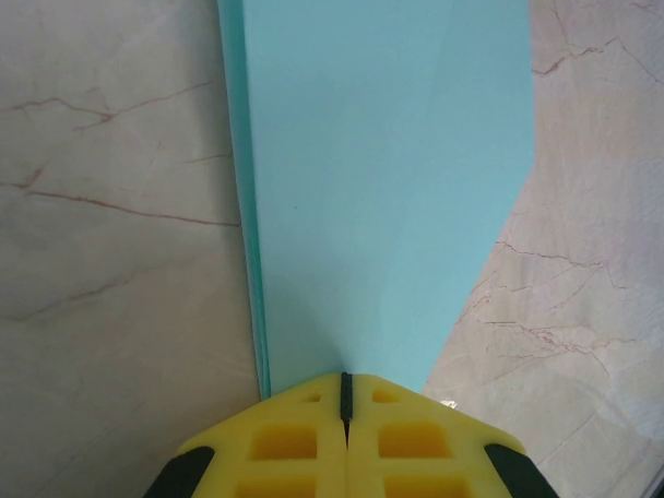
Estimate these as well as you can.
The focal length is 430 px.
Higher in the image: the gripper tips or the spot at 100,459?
The gripper tips
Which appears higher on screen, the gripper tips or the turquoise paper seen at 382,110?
The turquoise paper seen at 382,110
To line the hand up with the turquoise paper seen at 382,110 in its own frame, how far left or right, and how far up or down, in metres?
0.008 m right and 0.057 m up
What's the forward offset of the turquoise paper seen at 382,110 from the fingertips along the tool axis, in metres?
About 0.024 m
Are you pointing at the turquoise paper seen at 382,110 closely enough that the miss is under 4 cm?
No
